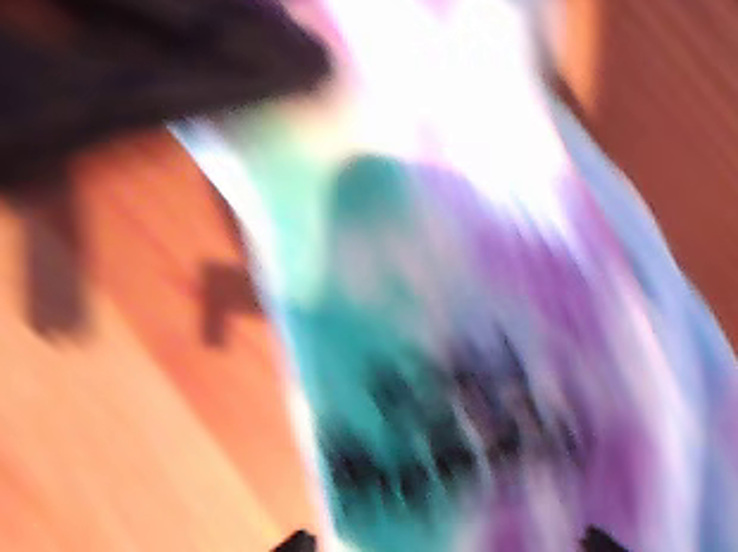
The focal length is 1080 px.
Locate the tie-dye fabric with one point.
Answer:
(463,381)

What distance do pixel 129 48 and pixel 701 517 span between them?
0.423ft

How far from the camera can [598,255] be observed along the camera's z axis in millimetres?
194

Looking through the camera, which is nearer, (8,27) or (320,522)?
(8,27)

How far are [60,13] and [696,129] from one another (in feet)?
0.370

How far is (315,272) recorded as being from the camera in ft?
0.667

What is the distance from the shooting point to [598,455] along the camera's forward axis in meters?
0.182

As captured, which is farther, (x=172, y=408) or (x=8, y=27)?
(x=172, y=408)

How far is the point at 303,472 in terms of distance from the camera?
0.767ft

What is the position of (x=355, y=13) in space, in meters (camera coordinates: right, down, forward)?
(-0.002, -0.052, 0.216)

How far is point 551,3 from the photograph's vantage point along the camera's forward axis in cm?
20.4

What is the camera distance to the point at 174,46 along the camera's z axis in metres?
0.192

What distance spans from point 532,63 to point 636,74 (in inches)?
0.78

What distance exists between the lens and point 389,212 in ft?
0.658

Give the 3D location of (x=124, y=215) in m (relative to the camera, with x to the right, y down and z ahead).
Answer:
(-0.054, -0.013, 0.246)

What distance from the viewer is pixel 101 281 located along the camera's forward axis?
250 millimetres

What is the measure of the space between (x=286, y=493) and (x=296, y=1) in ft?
0.342

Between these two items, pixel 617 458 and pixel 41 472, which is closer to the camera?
pixel 617 458
